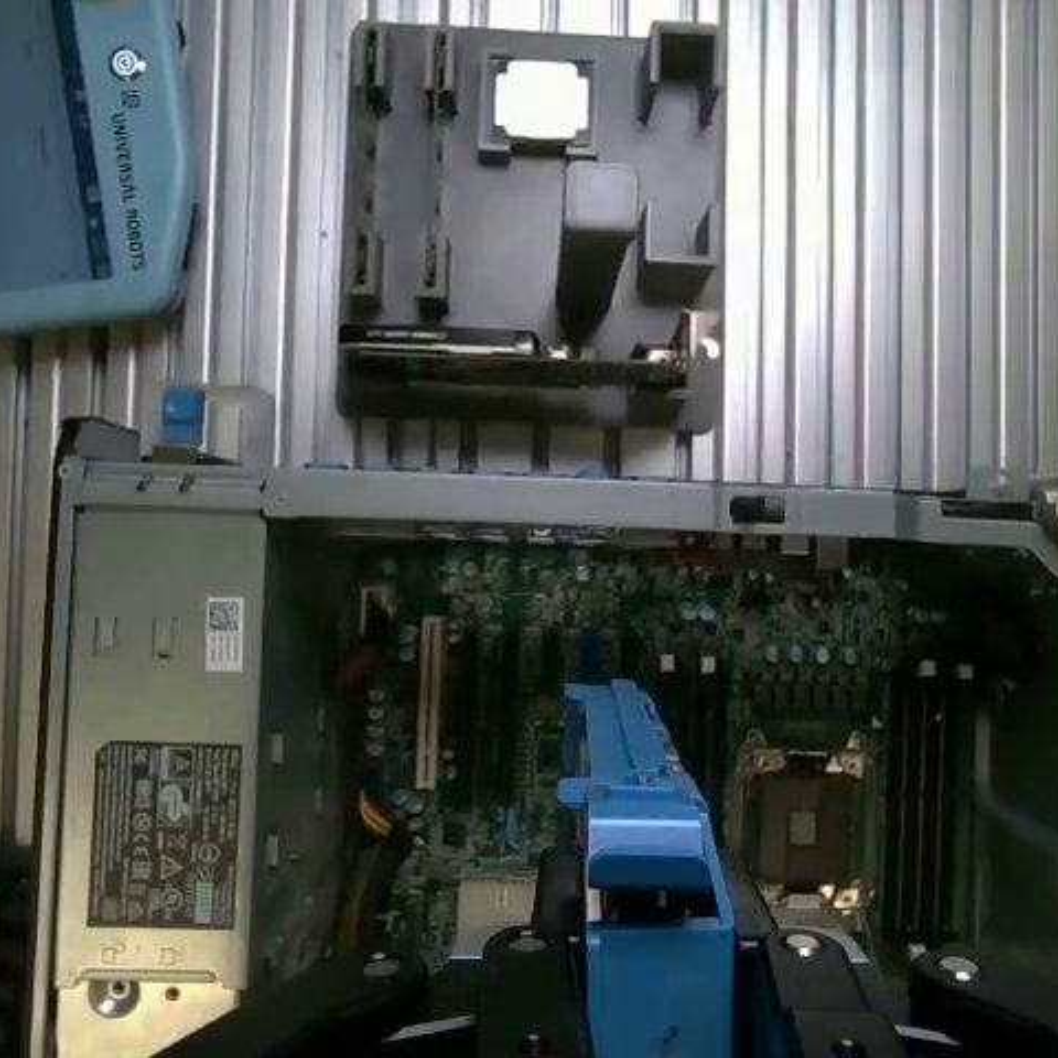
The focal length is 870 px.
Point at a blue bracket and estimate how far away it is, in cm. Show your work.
Position in the image: (651, 843)
Endpoints: (587, 879), (720, 861)
Size in pixels = √((720 - 587)² + (879 - 861)²) = 134 px
Physical size ≈ 1.8 cm
Depth = focal length · physical size / size in pixels = 870 · 1.8 / 134 = 11.7 cm
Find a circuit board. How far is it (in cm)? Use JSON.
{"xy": [768, 655], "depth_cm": 45.0}
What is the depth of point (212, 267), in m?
0.467
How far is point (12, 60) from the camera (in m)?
0.434
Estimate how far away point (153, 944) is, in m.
0.299
